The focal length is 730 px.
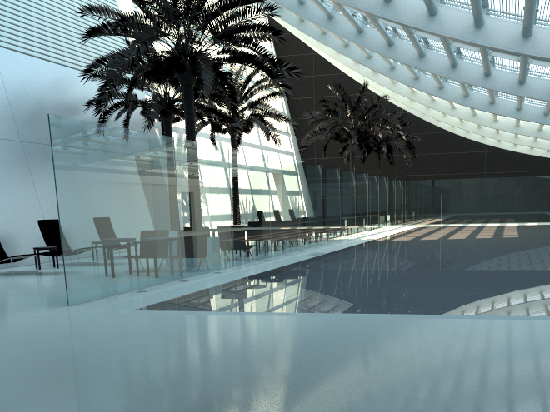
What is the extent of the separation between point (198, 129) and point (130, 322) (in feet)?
65.3

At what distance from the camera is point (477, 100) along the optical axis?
2723 cm

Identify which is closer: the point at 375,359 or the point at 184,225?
the point at 375,359

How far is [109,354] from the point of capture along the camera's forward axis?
690cm

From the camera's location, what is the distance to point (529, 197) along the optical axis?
4314 cm

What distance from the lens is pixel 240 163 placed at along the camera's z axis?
1782 cm

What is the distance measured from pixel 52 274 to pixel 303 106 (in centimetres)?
3372

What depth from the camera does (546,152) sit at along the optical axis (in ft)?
143

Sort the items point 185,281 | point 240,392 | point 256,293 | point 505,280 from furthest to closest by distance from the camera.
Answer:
point 185,281 → point 505,280 → point 256,293 → point 240,392

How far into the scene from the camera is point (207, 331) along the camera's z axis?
808cm

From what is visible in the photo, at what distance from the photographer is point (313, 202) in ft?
79.5

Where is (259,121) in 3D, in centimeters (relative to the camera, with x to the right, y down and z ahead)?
(-56, -309, 2916)

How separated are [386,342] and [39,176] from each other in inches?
638

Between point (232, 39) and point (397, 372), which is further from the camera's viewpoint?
point (232, 39)

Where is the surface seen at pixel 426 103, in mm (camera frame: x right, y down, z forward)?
(6692, -4386, 33784)

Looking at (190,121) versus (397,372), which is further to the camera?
(190,121)

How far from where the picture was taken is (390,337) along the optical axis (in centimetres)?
735

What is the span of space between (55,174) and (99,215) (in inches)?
47.6

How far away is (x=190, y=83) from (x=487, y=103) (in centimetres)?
1322

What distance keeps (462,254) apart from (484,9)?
663 cm

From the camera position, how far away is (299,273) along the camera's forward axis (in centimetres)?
1541

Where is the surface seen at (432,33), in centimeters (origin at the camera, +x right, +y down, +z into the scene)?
(322, -339, 1586)

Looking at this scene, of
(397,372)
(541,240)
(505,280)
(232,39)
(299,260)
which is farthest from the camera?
(541,240)
